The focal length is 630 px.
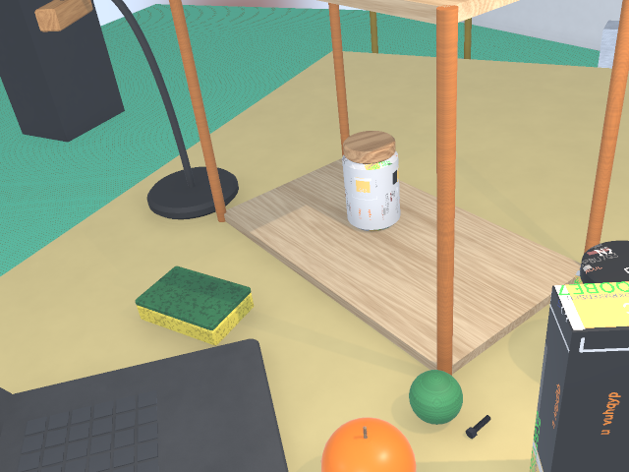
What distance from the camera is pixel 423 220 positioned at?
0.749 m

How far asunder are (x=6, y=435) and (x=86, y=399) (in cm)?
6.9

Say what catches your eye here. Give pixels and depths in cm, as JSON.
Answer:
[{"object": "sponge", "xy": [195, 304], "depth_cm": 63.7}, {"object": "jar", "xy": [371, 180], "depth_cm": 69.8}, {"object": "ball", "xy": [435, 396], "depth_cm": 49.0}]

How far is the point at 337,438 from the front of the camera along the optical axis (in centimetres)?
44.4

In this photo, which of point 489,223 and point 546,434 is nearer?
point 546,434

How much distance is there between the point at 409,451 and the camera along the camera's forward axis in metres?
0.440

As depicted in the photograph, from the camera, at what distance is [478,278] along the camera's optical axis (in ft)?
2.124

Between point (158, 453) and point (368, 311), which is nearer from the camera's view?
point (158, 453)

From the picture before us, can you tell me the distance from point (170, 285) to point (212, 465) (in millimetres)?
230

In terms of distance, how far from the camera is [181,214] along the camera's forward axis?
82.4 cm

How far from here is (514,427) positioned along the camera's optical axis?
1.654 feet

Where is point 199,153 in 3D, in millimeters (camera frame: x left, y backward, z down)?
(182, -1000, -129)

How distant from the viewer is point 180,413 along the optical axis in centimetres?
53.8

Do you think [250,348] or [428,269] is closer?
[250,348]

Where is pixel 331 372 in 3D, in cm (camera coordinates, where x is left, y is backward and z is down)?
(-1.6, -57.5, 12.3)

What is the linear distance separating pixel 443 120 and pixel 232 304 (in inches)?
12.13

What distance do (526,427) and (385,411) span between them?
0.367 ft

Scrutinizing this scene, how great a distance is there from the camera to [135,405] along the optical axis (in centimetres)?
55.1
